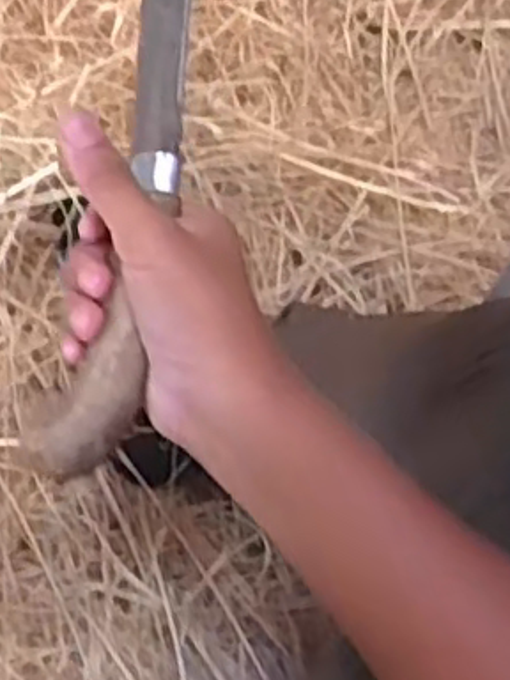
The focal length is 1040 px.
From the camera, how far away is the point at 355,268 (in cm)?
91.0

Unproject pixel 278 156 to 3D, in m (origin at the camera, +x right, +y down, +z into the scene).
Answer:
(0.021, -0.160, 0.900)

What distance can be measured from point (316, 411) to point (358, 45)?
0.631 meters

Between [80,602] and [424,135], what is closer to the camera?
[80,602]

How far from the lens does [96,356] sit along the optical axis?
426mm

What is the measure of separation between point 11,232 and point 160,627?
11.69 inches

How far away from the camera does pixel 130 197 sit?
1.348ft

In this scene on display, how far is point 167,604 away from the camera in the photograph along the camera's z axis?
0.720m

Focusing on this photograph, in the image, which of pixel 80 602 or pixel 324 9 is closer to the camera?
pixel 80 602

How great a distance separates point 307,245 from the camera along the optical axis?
890 millimetres

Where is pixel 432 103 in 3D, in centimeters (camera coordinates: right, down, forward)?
(17.0, -22.7, 99.6)

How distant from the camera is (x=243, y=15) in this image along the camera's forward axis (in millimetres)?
904

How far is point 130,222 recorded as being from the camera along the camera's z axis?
1.348ft

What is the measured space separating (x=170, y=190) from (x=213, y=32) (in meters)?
0.474

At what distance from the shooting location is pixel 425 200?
936 millimetres

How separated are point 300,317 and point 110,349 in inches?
11.75

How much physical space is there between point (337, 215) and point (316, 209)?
0.063 feet

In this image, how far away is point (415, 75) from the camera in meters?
0.979

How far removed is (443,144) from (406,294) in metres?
0.176

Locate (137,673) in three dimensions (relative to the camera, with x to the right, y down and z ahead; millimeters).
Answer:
(-80, 224, 722)
